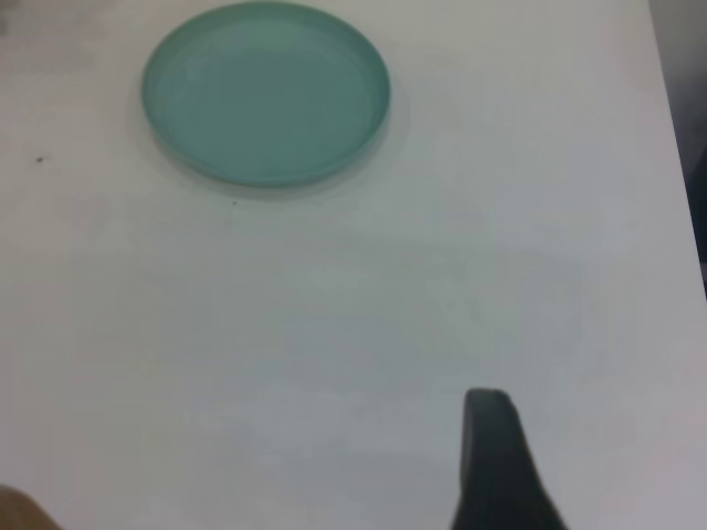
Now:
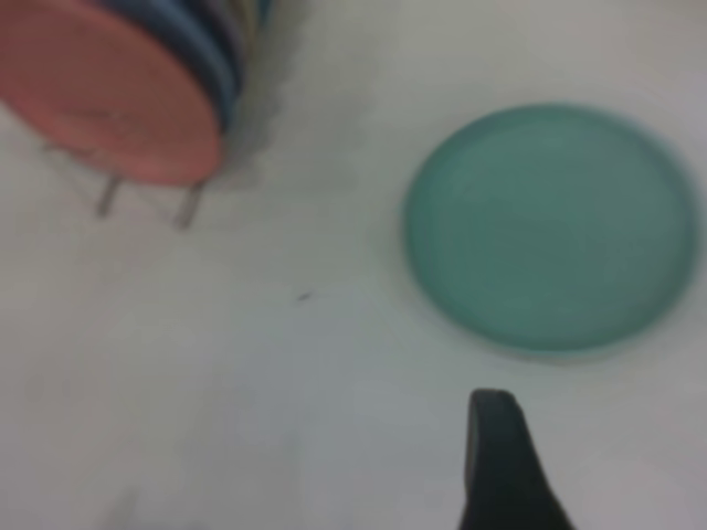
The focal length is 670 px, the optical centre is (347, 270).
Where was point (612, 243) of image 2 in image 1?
[329, 112]
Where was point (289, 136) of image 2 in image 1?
[34, 25]
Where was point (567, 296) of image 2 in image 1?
[295, 149]
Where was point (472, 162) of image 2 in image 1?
[213, 51]
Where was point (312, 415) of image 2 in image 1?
[62, 253]
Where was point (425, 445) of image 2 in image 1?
[176, 267]
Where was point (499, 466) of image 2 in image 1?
on the gripper
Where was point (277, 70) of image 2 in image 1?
out of view
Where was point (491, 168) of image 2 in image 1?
[230, 56]
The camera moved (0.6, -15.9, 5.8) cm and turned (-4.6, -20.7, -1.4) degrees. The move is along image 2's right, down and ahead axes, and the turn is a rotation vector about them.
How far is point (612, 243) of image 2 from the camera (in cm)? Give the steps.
In image 1: (329, 112)
Lens distortion: small
Without the rotation = (329, 112) rotated by (4.6, 20.7, 1.4) degrees = (588, 45)
Shift in y = 45 - 243 = -198 px
Pixels from centre = 45 - 270 = -225 px
Depth = (focal length * move down - pixels from centre * move ahead) / shift = (670 * (-15.9) - (-225) * 5.8) / (-198) = (-10653 - (-1305)) / (-198) = -9348 / (-198) = 47.2 cm
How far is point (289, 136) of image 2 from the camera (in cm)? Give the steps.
In image 1: (34, 25)
Lens distortion: small
Without the rotation = (34, 25) rotated by (4.6, 20.7, 1.4) degrees = (297, -17)
Shift in y = -17 - 136 = -153 px
Pixels from centre = -17 - 270 = -287 px
Depth = (focal length * move down - pixels from centre * move ahead) / shift = (670 * (-15.9) - (-287) * 5.8) / (-153) = (-10653 - (-1664.6)) / (-153) = -8988.4 / (-153) = 58.7 cm
